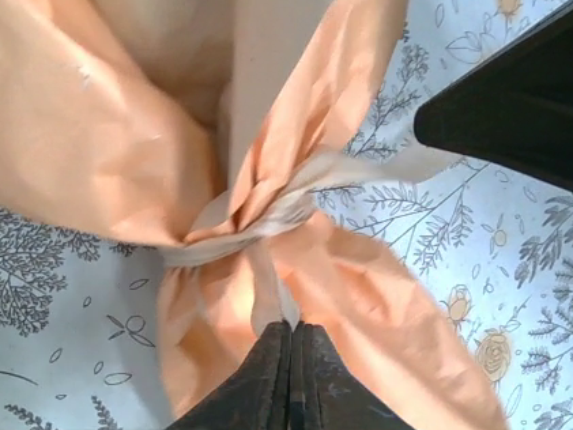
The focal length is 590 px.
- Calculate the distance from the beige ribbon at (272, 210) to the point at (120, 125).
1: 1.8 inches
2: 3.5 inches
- 1
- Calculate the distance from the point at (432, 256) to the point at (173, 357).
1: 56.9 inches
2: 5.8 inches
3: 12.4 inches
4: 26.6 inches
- 2
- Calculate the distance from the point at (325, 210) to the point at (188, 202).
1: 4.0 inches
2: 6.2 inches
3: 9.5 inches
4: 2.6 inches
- 1
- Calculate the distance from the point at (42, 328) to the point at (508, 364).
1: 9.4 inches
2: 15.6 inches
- 1
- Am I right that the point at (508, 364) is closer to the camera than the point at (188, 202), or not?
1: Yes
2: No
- 2
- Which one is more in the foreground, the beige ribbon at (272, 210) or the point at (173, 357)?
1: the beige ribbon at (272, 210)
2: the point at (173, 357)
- 1
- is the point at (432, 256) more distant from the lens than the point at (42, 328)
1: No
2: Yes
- 2
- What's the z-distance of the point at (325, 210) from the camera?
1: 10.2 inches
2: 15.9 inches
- 1
